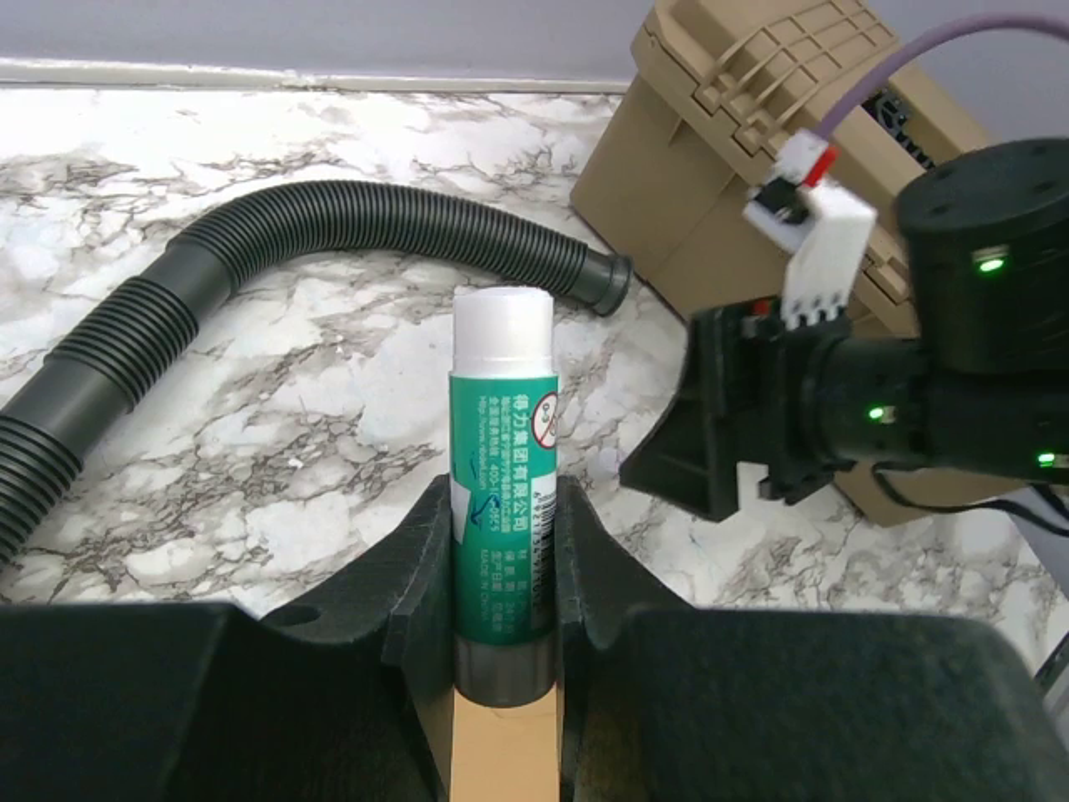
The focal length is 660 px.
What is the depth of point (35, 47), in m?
0.440
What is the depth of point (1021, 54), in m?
0.595
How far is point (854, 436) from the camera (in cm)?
28.4
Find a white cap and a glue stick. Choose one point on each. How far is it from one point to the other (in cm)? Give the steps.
White cap: pixel (503, 324), depth ≈ 10.8 cm
Glue stick: pixel (503, 383), depth ≈ 10.9 cm
Difference in the image plane ≈ 1.0 cm
Depth difference = 10.9 − 10.8 = 0.1 cm
Distance = √(difference in the image plane² + depth difference²) = √(1.0² + 0.1²) = 1.0 cm
